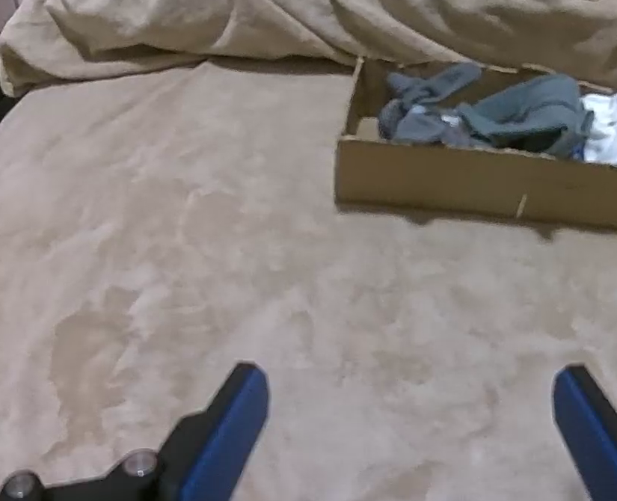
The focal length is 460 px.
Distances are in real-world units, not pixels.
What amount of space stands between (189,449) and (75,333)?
261 millimetres

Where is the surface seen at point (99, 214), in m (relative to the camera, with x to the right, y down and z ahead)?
(-0.184, -0.030, 0.373)

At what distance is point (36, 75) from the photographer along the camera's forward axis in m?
0.550

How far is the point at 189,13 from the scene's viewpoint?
47.3 centimetres

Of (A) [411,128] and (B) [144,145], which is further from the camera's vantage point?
(B) [144,145]

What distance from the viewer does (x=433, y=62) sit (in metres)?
0.368

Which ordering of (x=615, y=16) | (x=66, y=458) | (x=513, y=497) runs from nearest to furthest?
1. (x=513, y=497)
2. (x=66, y=458)
3. (x=615, y=16)

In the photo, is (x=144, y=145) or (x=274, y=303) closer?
(x=274, y=303)

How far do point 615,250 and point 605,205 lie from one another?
3.9 cm

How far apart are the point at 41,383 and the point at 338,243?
0.796 ft

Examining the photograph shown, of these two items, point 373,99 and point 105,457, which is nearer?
point 105,457

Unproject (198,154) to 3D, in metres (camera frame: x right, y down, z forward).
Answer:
(-0.104, -0.087, 0.413)

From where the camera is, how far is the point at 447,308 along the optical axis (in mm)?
287

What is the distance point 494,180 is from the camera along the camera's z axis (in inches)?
11.91

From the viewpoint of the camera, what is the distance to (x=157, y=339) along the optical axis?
0.965ft

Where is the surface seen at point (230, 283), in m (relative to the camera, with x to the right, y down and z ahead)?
(-0.054, 0.022, 0.317)

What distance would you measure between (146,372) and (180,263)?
0.282 ft

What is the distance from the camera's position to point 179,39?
1.650ft

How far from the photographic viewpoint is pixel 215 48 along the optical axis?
1.647 feet

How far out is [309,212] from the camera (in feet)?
1.159

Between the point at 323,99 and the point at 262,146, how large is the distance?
9.4 centimetres

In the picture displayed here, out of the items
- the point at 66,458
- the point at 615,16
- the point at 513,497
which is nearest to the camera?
the point at 513,497

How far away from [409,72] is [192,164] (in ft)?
0.686
